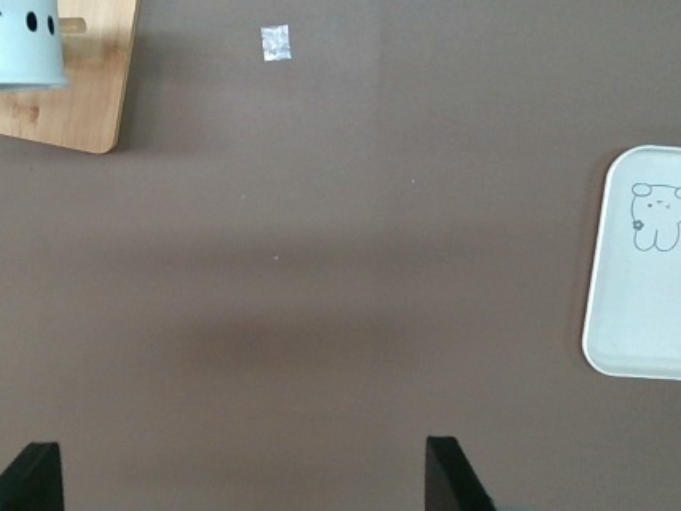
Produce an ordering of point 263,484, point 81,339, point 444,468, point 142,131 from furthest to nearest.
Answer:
point 263,484
point 81,339
point 142,131
point 444,468

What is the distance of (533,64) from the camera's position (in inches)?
21.95

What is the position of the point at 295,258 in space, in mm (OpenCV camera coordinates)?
(-43, 3, 577)

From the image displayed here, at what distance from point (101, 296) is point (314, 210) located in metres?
0.218

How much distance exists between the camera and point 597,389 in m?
0.628

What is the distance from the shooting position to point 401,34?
1.779 feet

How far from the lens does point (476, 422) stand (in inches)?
24.62

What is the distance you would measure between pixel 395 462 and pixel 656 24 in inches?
18.63

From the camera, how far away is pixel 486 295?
599 millimetres

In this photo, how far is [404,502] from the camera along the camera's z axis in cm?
63.8

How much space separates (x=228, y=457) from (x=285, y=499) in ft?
0.237

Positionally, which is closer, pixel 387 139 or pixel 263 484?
pixel 387 139

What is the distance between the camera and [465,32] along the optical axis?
547 millimetres

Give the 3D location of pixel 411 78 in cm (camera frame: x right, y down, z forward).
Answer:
(6.3, -15.8, 55.1)

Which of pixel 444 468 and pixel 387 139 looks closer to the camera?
pixel 444 468

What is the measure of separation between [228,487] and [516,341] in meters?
0.318

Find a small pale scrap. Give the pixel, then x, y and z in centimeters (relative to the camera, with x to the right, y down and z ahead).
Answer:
(277,40), at (-5.6, -19.1, 53.4)

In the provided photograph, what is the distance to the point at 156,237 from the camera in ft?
1.844
